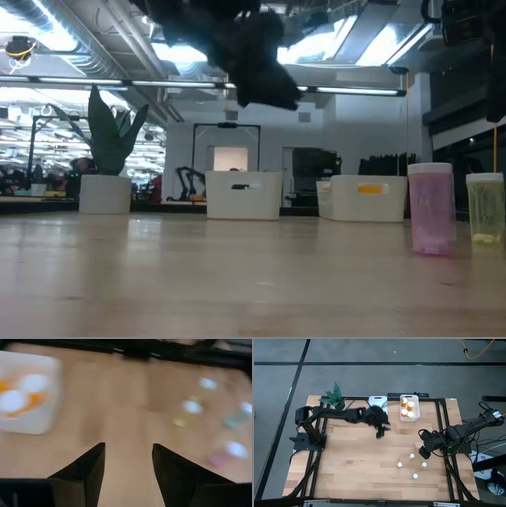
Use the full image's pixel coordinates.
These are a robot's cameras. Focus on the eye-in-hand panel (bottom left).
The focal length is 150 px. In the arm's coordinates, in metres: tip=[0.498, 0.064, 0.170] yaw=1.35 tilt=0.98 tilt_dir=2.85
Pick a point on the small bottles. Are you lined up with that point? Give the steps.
Small bottles: at (192, 407)
Going straight down, the gripper lands at: (111, 496)
Gap right in the image ~ 0.148 m
Gap up in the image ~ 0.146 m
Image right, in the arm's axes = (cos(yaw), sin(yaw)) = (cos(1.35), sin(1.35)) = (0.219, 0.976)
Image up, in the arm's axes = (-sin(yaw), cos(yaw)) = (-0.976, 0.219)
Move = gap right * image right + gap up * image up = 0.148 * (0.219, 0.976) + 0.146 * (-0.976, 0.219) = (-0.110, 0.176) m
Target = tip + move = (0.498, 0.064) + (-0.110, 0.176) = (0.388, 0.240) m
Distance to move = sqrt((-0.110)**2 + 0.176**2) = 0.208 m
Lined up (within 0.02 m)? 0.208 >= 0.02, so no
